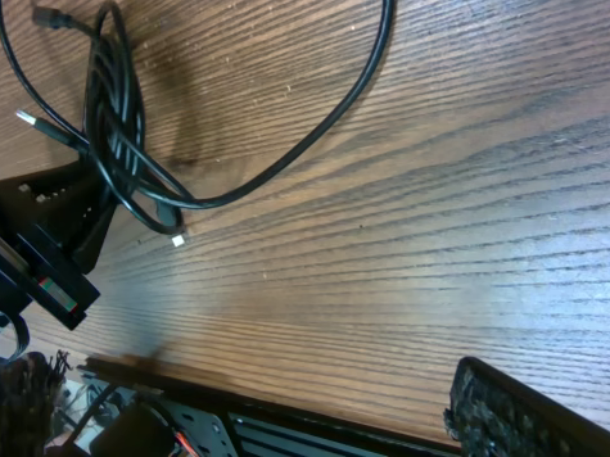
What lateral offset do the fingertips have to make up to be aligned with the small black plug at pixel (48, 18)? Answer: Left by 14 centimeters
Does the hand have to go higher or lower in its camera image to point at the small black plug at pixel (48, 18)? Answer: Up
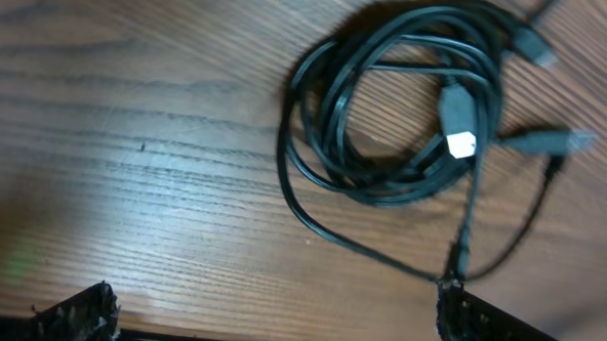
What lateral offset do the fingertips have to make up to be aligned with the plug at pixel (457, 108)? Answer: Right by 9 centimeters
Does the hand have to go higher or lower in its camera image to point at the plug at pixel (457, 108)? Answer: Up
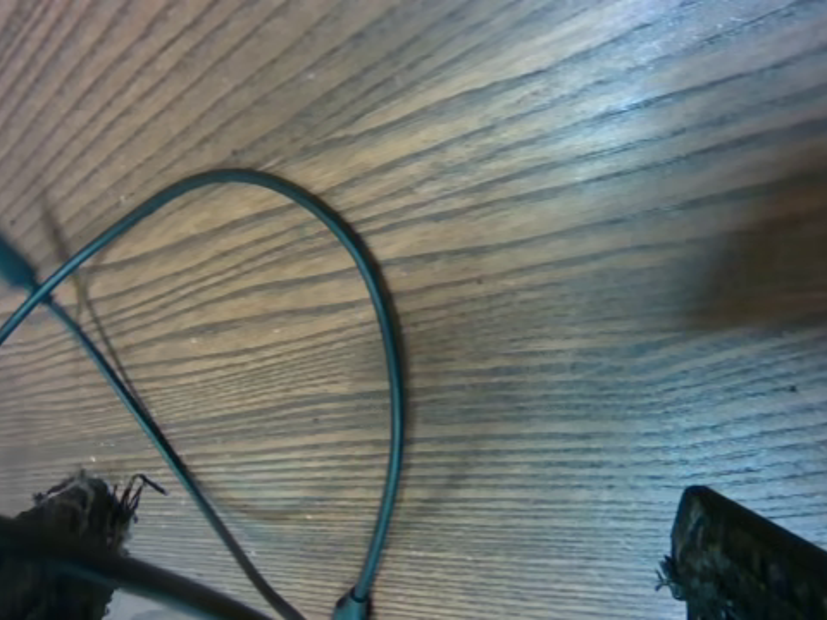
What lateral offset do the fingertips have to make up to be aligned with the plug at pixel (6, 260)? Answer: Left by 18 centimeters
